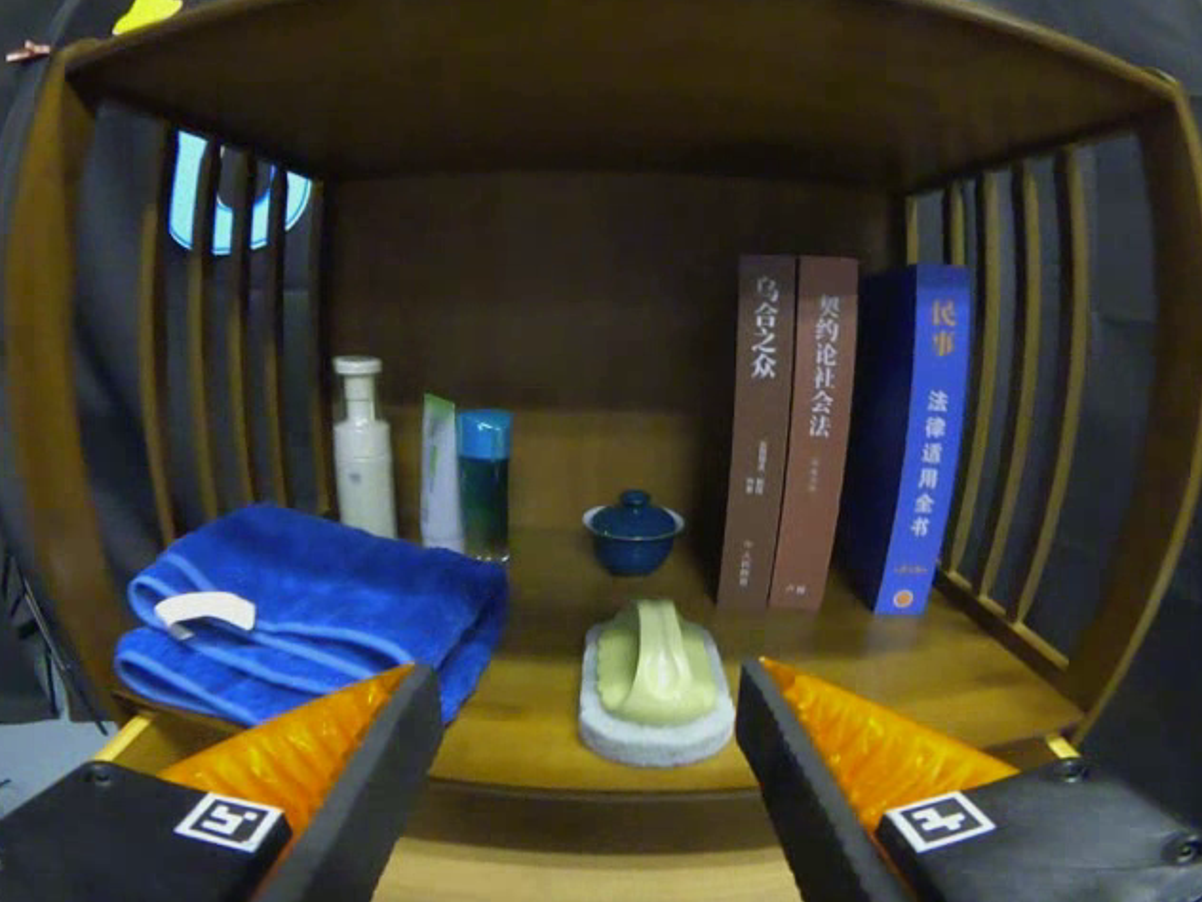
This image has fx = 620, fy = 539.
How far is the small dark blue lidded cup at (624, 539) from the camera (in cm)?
47.5
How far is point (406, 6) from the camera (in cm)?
19.1
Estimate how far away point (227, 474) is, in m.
0.403
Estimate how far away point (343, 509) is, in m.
0.447
